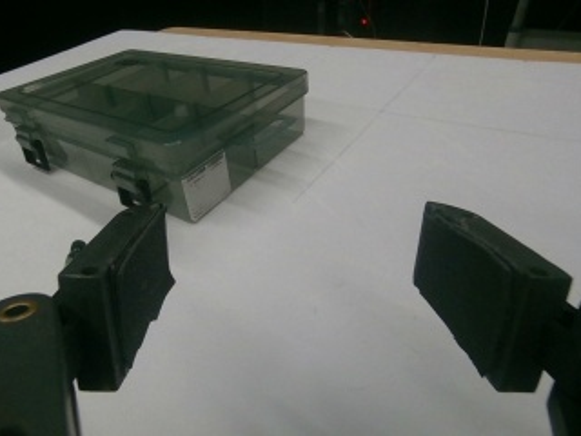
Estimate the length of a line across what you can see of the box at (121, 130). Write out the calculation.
Actual size ≈ 20.3 cm
Edges: (5, 117), (281, 149)
Size in pixels = sqrt((281 - 5)^2 + (149 - 117)^2) = 278 px
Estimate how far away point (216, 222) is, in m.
0.227
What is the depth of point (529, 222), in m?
0.202
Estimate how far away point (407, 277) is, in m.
0.181
